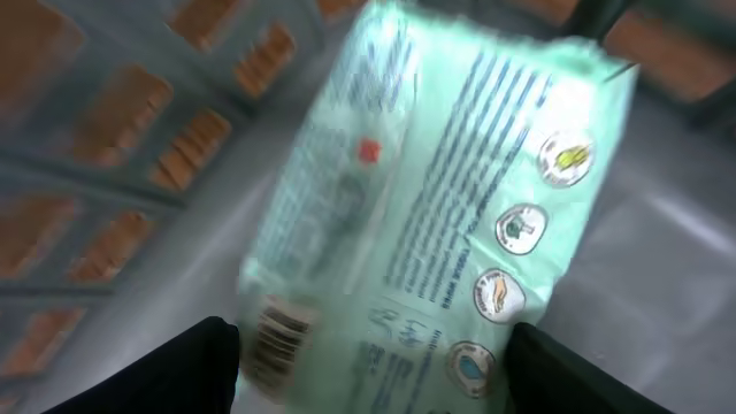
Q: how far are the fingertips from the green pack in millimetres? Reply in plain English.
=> From the fingertips, the distance to the green pack comes to 26 millimeters.
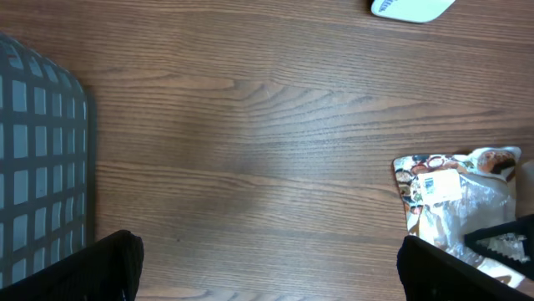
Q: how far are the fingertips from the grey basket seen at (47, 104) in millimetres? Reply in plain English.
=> From the fingertips, the distance to the grey basket comes to 253 millimeters.
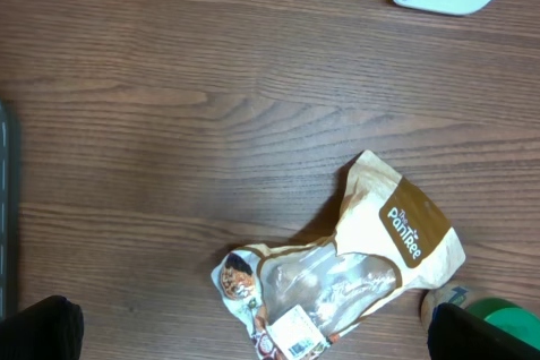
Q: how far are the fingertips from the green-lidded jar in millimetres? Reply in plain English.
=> From the fingertips, the distance to the green-lidded jar comes to 295 millimeters.
